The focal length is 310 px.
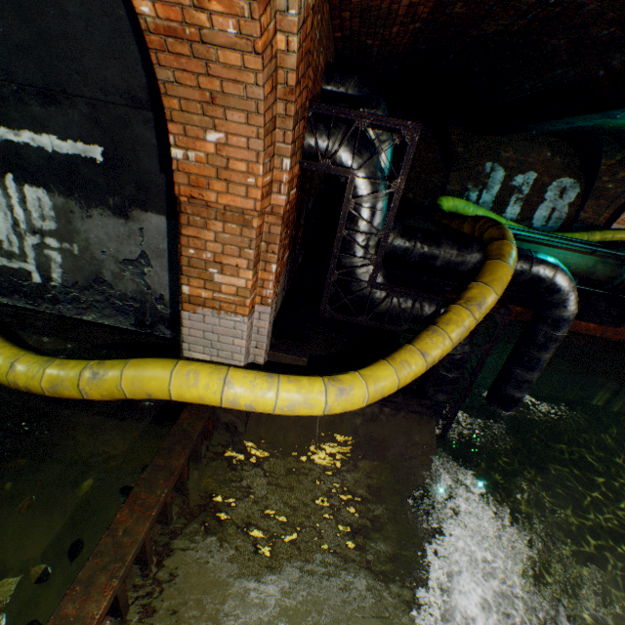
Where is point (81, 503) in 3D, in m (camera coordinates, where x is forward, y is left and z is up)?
(2.86, 2.11, -1.75)

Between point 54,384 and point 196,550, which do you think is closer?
point 196,550

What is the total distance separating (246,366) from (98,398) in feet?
4.95

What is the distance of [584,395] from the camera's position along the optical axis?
1290 cm

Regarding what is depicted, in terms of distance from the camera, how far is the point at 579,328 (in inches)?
450

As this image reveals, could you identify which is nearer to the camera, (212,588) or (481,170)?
(212,588)

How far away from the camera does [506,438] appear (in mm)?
11484

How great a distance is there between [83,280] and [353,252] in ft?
11.4

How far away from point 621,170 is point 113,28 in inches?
562

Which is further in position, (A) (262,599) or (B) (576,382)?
(B) (576,382)

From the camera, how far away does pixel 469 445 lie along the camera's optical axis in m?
7.35

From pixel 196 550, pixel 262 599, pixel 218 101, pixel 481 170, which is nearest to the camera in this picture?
pixel 218 101

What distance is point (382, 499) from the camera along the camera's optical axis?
10.7 ft

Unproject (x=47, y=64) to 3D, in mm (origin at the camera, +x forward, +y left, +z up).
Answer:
(2682, 2275, 2124)

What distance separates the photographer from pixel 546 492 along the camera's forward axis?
998cm

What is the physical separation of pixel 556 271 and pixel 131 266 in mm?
6462

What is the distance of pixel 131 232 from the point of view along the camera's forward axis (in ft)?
11.4

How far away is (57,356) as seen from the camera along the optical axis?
11.6 ft

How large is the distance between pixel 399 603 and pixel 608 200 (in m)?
14.7

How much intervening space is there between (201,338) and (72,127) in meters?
2.35

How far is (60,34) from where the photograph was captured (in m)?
2.50

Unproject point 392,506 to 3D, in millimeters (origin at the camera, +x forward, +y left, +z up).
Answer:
(3217, -819, -1995)

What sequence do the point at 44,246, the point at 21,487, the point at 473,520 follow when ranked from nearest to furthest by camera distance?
the point at 21,487 → the point at 44,246 → the point at 473,520
